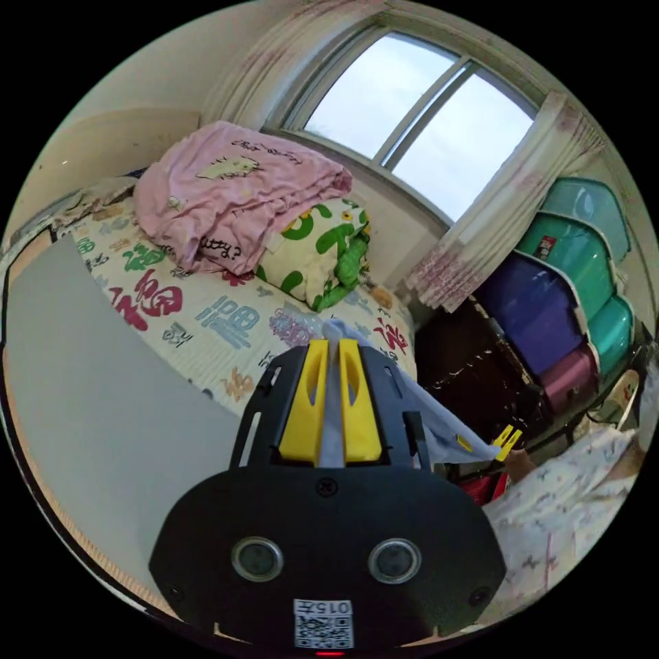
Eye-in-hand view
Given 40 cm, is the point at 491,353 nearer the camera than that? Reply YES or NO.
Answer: NO
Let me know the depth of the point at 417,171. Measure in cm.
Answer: 100.6
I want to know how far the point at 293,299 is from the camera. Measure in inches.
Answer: 29.9
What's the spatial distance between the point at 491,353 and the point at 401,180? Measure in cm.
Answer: 117.0
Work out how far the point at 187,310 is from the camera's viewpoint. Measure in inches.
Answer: 18.8
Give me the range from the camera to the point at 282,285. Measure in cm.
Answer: 73.2
